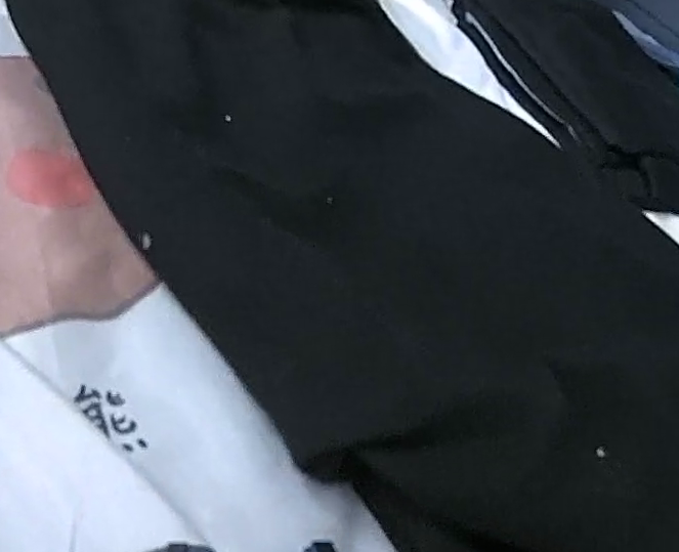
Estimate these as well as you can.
<question>Depth to the spot at 547,103, please. Use mm. Just the number.</question>
<answer>551</answer>
<question>How far does the camera sit from the spot at 607,412? Use mm. Just the number.</question>
<answer>324</answer>
<question>is the spot at 517,145 behind the spot at 124,491 depth-wise
Reply YES or NO.</question>
<answer>YES.</answer>
<question>Of the spot at 598,297 and the spot at 28,127, which one is farther from the camera?</question>
<answer>spot at 598,297</answer>
